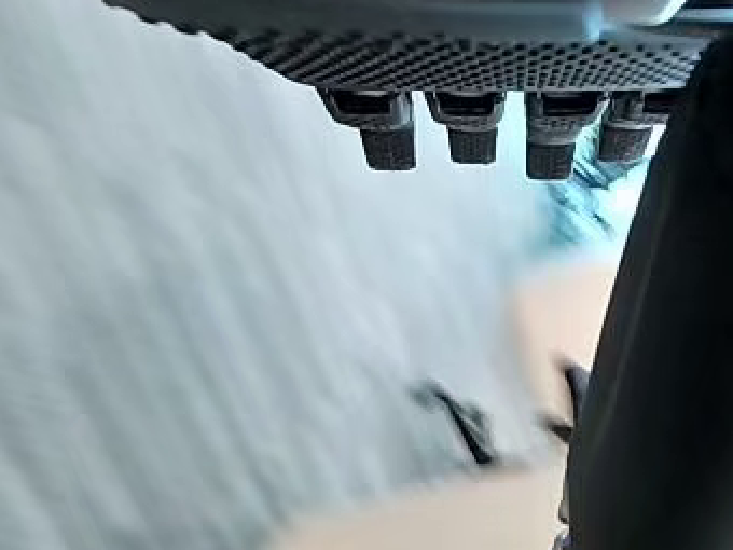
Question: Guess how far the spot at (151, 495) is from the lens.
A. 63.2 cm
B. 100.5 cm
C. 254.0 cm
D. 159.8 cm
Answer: B

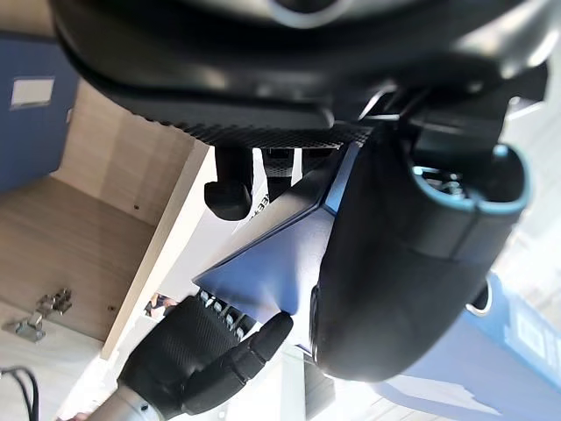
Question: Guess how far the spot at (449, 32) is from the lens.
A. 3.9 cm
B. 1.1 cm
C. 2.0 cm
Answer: A

